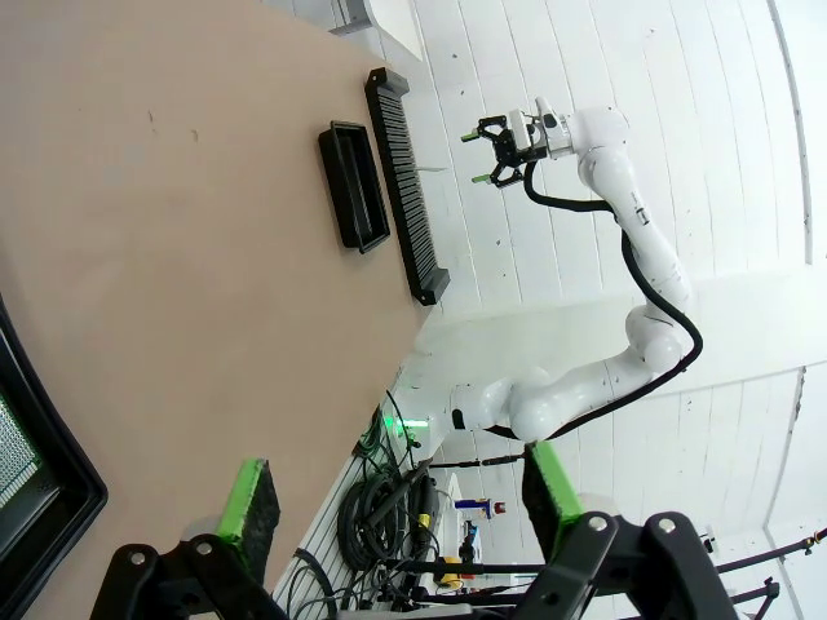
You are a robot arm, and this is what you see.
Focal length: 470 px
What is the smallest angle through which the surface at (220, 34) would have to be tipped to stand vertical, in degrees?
90 deg
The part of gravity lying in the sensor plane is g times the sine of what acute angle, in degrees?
74 deg
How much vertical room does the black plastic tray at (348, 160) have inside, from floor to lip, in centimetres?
2.1 cm
